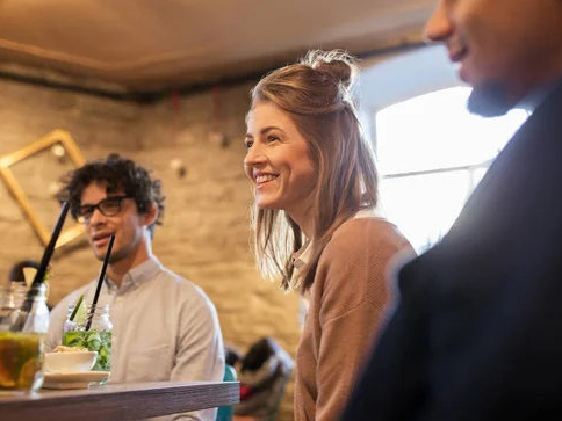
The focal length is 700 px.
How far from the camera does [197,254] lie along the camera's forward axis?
5376mm

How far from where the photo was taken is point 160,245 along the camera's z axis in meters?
5.56

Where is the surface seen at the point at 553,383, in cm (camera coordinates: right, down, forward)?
(22, 14, 57)

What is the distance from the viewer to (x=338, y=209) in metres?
1.77

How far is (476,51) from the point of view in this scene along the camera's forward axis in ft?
2.63

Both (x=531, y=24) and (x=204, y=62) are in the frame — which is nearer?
(x=531, y=24)

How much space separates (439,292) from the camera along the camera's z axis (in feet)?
2.22

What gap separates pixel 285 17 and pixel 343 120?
2822 millimetres

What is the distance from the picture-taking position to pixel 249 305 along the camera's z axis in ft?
16.6

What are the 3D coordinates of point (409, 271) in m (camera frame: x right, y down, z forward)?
(0.13, 0.06, 0.73)

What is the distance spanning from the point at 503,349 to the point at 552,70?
33 cm

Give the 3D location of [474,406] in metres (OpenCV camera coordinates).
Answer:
(0.16, 0.17, 0.60)

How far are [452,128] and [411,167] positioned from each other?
389mm

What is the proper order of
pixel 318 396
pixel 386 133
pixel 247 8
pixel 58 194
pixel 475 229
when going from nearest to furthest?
pixel 475 229 → pixel 318 396 → pixel 58 194 → pixel 247 8 → pixel 386 133

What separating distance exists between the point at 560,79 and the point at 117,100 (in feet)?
17.2

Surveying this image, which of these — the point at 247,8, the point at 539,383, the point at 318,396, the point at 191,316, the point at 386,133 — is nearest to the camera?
the point at 539,383

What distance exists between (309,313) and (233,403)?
0.91ft

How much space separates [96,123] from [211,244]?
4.38 feet

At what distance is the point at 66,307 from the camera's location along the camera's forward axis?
262cm

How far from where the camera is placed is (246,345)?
5033 mm

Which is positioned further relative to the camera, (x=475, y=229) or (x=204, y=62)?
(x=204, y=62)

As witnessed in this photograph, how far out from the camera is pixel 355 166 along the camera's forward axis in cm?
183

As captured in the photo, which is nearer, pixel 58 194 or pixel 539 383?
pixel 539 383
